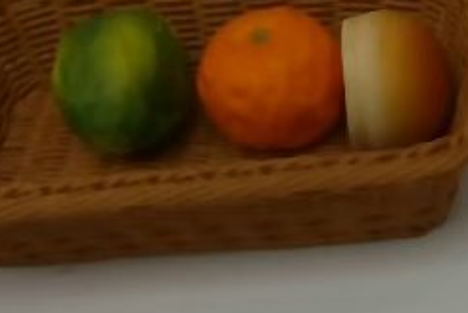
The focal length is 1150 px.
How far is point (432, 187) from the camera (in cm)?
46.1
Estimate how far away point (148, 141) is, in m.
0.51
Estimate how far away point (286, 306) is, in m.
0.48
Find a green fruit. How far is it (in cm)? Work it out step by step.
Location: (121, 85)
Edges: (100, 16), (145, 151)
Apparent size = sqrt((145 - 100)**2 + (151 - 16)**2) = 142 px
True size ~ 6.0 cm
Distance = focal length * true size / apparent size = 1150 * 6.0 / 142 = 48.6 cm
